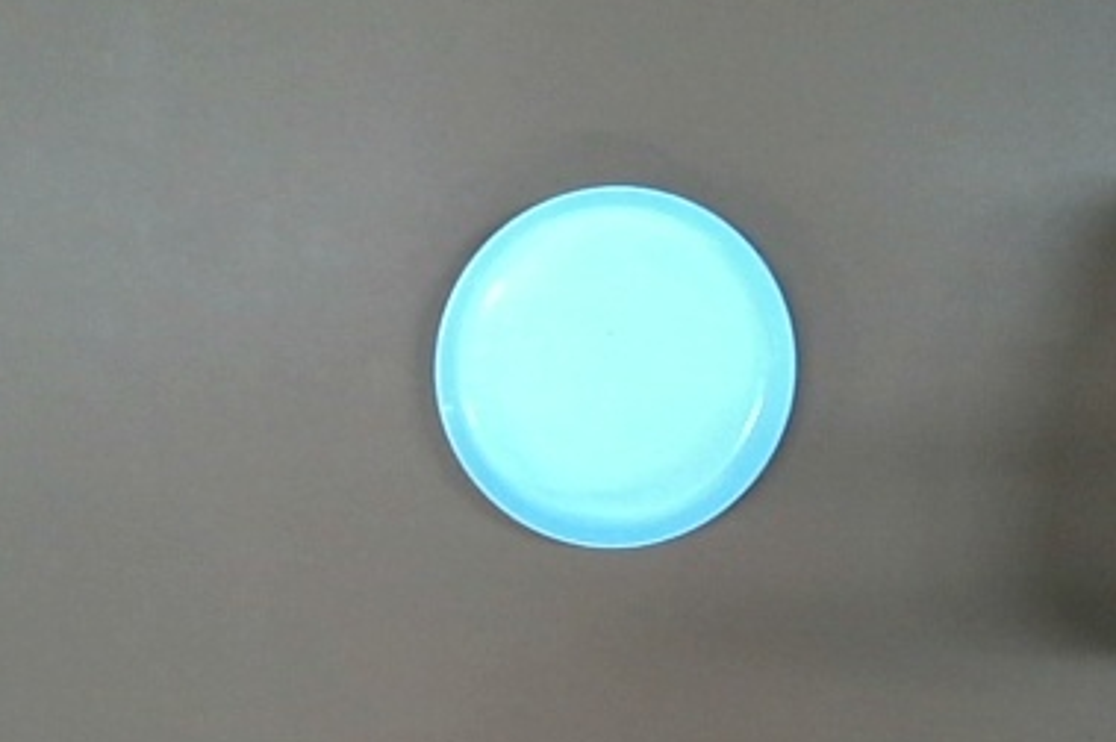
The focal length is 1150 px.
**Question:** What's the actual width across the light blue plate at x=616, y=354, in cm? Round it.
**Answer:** 19 cm

